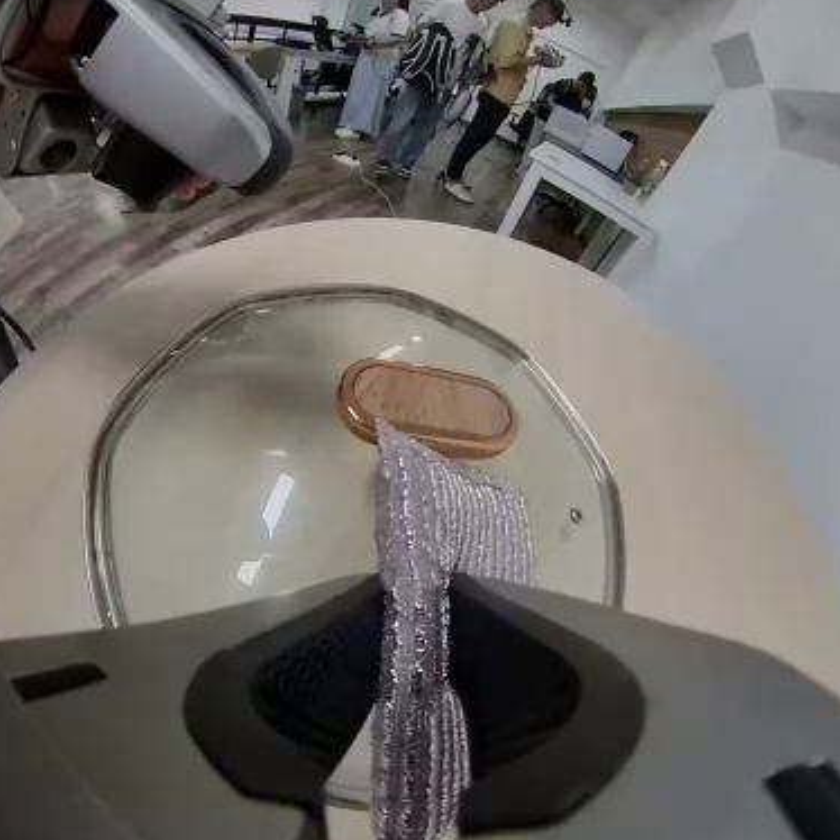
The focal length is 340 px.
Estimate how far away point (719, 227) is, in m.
0.992
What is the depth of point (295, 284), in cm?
26.0
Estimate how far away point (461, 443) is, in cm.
13.1
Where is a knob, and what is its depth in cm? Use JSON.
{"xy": [425, 407], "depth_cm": 13.0}
